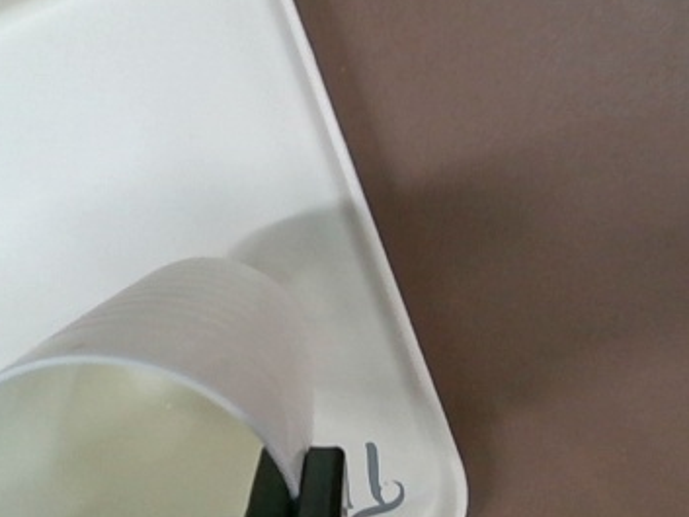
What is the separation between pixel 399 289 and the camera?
0.23 meters

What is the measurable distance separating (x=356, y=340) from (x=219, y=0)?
4.45 inches

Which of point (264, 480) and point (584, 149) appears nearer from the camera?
point (264, 480)

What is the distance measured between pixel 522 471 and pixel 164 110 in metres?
0.16

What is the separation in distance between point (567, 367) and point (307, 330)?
8.2cm

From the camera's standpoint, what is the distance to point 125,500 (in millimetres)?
191

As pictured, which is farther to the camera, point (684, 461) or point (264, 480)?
point (684, 461)

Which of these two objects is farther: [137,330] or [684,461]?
[684,461]

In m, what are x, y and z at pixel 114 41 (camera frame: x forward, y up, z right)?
(0.232, 0.068, -0.072)

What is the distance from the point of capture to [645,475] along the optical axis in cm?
23.9

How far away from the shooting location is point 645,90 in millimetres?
216

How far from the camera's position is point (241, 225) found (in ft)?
0.78

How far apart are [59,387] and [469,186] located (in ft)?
0.42

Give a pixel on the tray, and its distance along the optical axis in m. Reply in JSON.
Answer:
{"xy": [16, 131], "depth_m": 0.244}

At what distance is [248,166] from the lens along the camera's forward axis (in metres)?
0.23

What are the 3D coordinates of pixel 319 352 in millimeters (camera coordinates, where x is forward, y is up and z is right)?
(244, -30, -8)

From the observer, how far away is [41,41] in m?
0.24

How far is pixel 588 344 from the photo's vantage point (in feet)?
0.77
